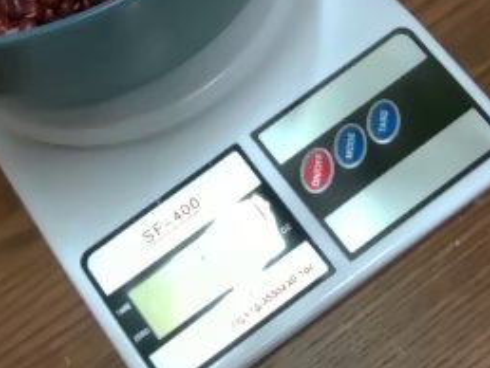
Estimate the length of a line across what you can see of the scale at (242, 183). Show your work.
Physical size ≈ 15.2 cm
Edge pixels: (59, 261), (415, 19)
Size in pixels = √((415 − 59)² + (261 − 19)²) = 430 px
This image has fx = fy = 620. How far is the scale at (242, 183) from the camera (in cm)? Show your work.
Depth = focal length × physical size / size in pixels = 620 × 15.2 / 430 = 21.9 cm
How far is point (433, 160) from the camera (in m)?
0.207
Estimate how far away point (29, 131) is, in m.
0.216
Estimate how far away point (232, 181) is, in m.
0.211
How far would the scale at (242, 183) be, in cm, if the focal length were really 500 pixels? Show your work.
Depth = focal length × physical size / size in pixels = 500 × 15.2 / 430 = 17.7 cm
